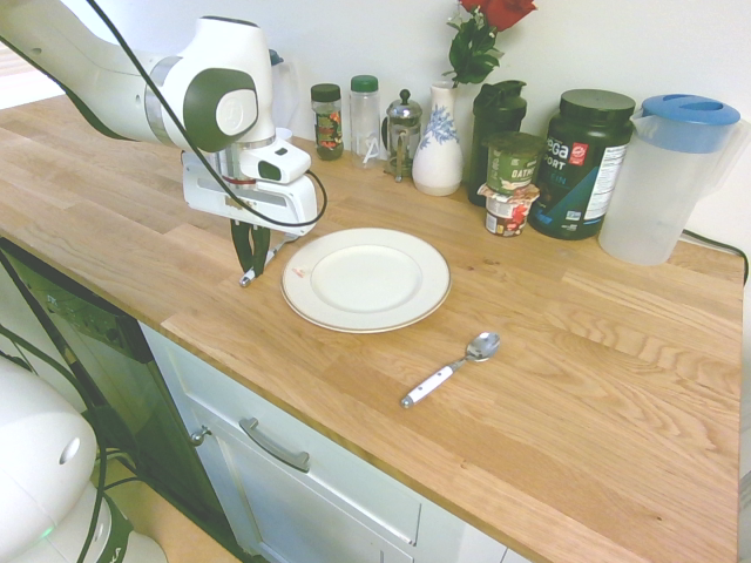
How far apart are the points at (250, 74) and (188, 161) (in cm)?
18.1
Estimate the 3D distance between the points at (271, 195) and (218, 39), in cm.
19.2
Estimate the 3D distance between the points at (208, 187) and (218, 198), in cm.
2.2
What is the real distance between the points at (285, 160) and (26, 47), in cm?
26.9
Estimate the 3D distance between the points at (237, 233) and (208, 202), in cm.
5.9
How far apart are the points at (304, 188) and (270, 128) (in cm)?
8.4
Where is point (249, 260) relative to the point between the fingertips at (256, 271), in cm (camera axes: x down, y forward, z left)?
-1.6, -1.8, 0.6
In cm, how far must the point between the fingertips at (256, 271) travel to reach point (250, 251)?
3.7
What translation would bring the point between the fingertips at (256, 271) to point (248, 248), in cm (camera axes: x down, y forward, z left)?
-3.4, -3.0, 0.5
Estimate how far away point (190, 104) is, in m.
0.45
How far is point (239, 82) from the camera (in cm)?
48.6
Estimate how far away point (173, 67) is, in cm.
46.0
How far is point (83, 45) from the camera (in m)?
0.45
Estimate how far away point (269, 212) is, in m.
0.63
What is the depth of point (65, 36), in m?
0.42
